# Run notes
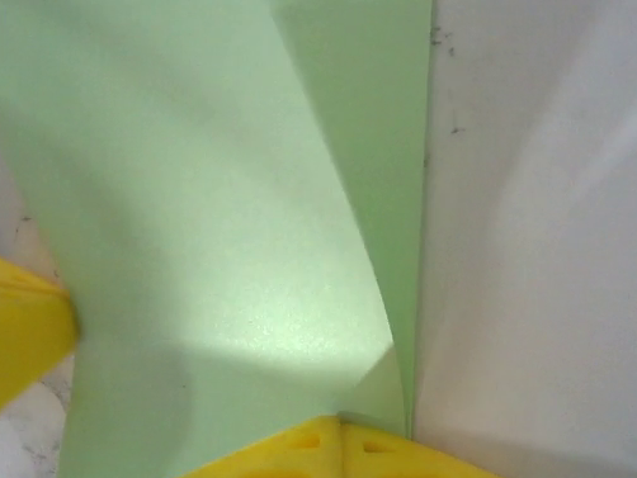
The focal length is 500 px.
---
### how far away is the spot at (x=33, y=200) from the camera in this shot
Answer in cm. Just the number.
11.8

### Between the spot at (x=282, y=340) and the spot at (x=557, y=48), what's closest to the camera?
spot at (x=557, y=48)

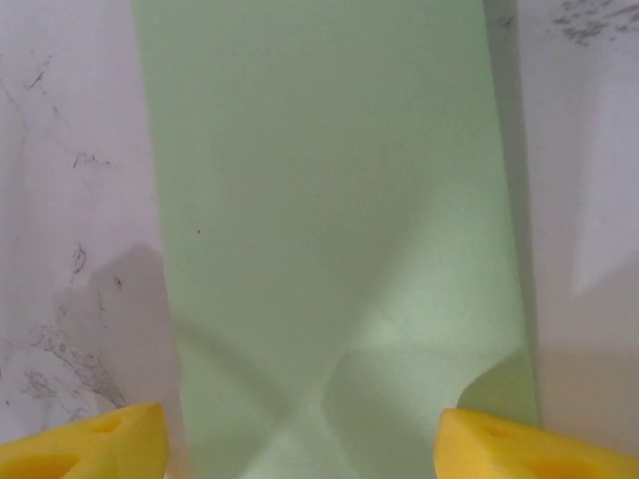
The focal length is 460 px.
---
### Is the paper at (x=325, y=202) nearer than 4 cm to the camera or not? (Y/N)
N

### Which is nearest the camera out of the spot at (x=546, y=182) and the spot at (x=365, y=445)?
spot at (x=546, y=182)

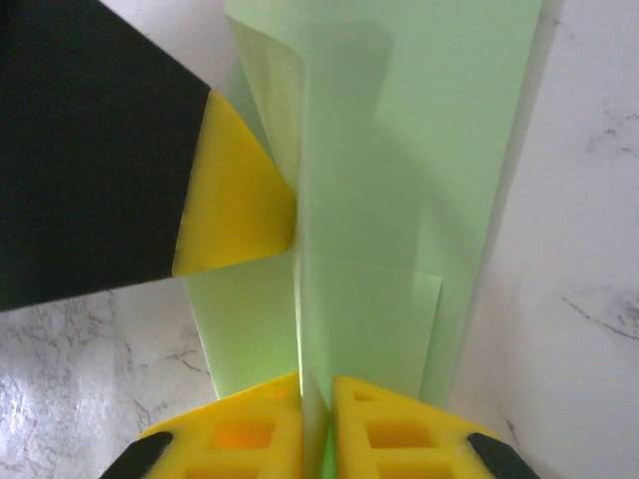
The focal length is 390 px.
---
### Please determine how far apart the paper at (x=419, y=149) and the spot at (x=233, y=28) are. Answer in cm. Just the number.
9.2

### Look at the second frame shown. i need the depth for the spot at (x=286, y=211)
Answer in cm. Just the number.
11.0

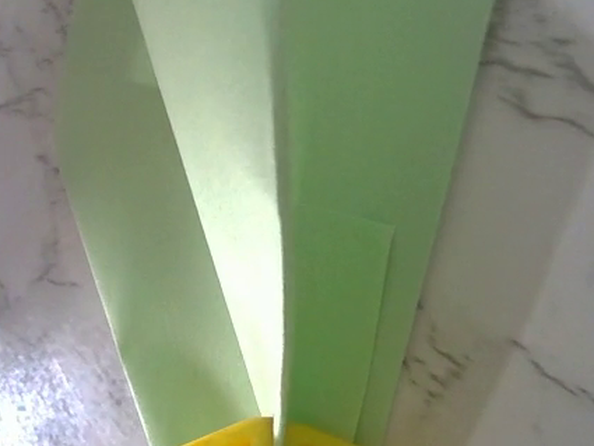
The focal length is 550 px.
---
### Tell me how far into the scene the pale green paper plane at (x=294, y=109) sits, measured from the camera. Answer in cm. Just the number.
9.4

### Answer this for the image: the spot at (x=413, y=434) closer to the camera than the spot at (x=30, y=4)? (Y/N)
Y

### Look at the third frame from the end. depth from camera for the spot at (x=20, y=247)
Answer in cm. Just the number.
19.8

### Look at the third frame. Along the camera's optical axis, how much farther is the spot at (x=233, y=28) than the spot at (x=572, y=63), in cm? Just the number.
5.1

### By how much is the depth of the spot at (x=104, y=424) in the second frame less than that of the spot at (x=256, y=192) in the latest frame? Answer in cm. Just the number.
2.0

